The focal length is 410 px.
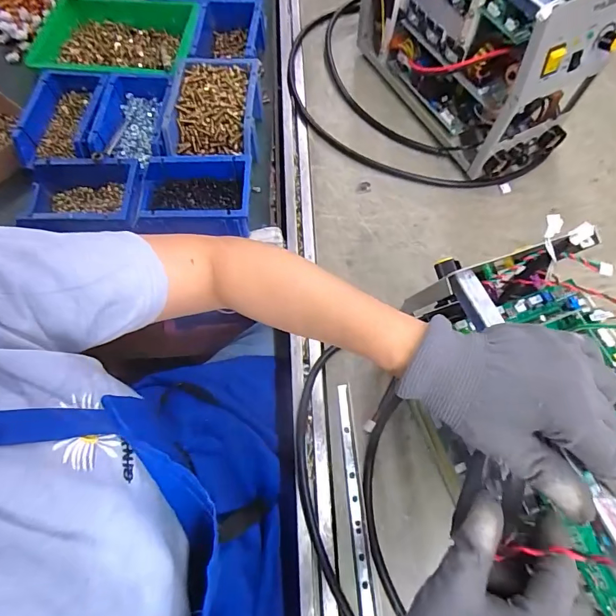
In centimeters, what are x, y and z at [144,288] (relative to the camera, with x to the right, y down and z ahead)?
(-11.8, -1.4, 29.1)

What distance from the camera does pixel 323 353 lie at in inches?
20.75

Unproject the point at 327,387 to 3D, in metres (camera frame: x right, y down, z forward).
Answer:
(0.026, 0.102, 0.520)

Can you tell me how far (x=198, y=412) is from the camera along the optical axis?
533 mm

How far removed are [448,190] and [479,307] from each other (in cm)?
38.3

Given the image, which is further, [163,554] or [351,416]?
[351,416]

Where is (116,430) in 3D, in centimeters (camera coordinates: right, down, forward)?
(-12.9, 8.2, 27.3)

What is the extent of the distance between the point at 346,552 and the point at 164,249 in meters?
0.37

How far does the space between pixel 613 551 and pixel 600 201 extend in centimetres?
55.8

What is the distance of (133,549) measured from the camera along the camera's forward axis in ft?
0.81

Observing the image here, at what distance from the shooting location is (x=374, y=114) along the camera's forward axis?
0.68 m

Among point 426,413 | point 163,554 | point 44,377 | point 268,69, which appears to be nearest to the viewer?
point 44,377

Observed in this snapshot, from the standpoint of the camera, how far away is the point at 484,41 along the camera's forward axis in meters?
0.55

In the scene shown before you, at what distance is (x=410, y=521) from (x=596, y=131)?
67.8cm

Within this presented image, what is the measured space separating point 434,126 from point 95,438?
638 mm

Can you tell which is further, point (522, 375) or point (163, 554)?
point (163, 554)

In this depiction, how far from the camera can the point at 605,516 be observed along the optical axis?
9.11 inches

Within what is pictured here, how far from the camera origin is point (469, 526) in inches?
10.33

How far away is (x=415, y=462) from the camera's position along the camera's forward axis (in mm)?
484

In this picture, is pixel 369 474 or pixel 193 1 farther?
pixel 193 1

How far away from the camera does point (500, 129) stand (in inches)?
21.08

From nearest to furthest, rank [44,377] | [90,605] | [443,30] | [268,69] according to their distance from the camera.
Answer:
[90,605] → [44,377] → [443,30] → [268,69]

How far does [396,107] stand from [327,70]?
0.16 meters
